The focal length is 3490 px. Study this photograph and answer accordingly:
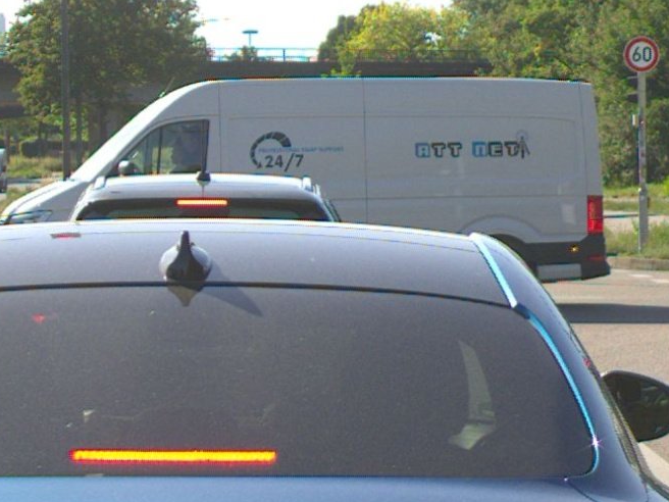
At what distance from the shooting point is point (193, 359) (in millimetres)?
5041

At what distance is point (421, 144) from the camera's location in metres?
38.1

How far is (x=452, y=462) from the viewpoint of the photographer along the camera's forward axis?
5056mm

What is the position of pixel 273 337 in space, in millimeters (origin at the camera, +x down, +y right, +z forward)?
(118, -84, 4823)

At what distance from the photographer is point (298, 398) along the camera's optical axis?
502cm

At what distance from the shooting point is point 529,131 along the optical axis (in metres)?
38.3

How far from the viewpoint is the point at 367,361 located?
531cm

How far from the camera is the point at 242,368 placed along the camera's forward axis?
16.4 feet

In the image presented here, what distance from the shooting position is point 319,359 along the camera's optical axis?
16.9 ft

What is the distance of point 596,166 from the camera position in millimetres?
38307
